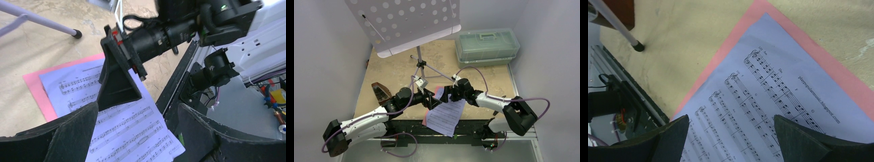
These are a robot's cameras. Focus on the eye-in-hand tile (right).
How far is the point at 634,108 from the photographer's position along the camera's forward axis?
1.139 feet

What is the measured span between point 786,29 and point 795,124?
0.099 meters

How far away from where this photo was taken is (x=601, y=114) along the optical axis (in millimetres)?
357

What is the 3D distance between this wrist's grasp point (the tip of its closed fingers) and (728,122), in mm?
63

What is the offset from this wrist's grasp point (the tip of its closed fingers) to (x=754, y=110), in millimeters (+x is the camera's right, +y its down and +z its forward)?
(29, -2, 36)

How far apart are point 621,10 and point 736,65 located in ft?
1.049

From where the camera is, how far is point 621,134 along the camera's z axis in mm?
428

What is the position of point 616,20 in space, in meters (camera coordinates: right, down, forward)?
(-0.195, -0.103, 0.240)

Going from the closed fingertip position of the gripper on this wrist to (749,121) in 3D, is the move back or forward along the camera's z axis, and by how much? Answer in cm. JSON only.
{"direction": "forward", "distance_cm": 4.1}

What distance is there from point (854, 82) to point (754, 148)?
0.130 m

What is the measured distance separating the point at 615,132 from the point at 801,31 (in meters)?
0.561

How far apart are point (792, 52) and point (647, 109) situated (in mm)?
332

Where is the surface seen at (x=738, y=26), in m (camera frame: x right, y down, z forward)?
(0.006, -0.072, 0.187)

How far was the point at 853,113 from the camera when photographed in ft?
0.415

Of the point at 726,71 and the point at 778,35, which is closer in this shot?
the point at 778,35

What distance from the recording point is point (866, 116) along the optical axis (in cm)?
12.2

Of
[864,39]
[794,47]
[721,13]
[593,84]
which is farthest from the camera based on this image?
[593,84]

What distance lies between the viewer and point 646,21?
316mm

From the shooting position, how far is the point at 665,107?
29.7 cm

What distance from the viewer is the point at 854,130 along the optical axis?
12.7 cm

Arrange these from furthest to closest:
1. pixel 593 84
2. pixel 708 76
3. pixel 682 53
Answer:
1. pixel 593 84
2. pixel 682 53
3. pixel 708 76

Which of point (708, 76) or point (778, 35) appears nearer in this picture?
point (778, 35)

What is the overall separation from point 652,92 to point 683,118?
238 mm

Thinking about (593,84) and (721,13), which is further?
(593,84)

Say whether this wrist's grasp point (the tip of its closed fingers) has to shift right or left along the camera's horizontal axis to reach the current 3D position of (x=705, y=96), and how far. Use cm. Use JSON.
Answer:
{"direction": "left", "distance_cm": 4.1}

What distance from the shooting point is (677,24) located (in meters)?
0.257

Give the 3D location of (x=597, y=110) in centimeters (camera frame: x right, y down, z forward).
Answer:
(-32.7, 6.6, 34.7)
